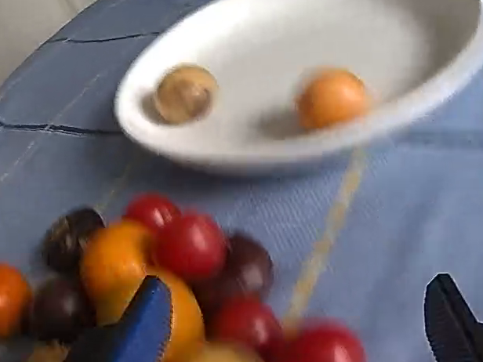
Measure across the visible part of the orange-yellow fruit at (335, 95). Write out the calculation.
Physical size ≈ 3.9 cm
Endpoints: (296, 105), (366, 88)
Apparent size = √((366 − 296)² + (105 − 88)²) = 72 px
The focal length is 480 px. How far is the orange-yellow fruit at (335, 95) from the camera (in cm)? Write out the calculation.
Distance from the camera = focal length × physical size ÷ apparent size = 480 × 3.9 ÷ 72 = 26.0 cm
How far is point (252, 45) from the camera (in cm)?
39.2
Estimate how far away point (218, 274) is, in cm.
19.7
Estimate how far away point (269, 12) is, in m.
0.408
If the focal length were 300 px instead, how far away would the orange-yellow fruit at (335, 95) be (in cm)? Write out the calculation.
Distance from the camera = focal length × physical size ÷ apparent size = 300 × 3.9 ÷ 72 = 16.2 cm
